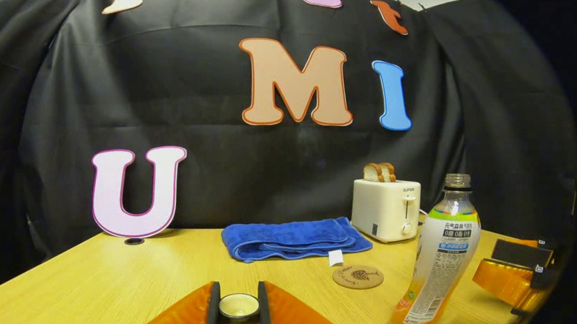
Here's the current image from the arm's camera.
Q: Using depth, how far is the surface at x=347, y=303 from the towel at pixel x=292, y=238 in cm? Round it.
A: ~23 centimetres
Q: Find how much deeper the surface at x=283, y=121 is than the surface at x=347, y=303 in this image. Report lengths in cm. Round it.
A: ~38 centimetres
Q: Tell me how far into the scene the towel at pixel x=292, y=238 sits, measured from the camera. Report lengths in cm. Round it.
A: ~45 centimetres
Q: Could you estimate how far the surface at x=163, y=46 is from the camera in cm? Round it.
A: ~55 centimetres
Q: how much deeper in the frame is the surface at x=77, y=86 than the surface at x=431, y=225
Report lengths in cm. Round it.
A: ~29 centimetres
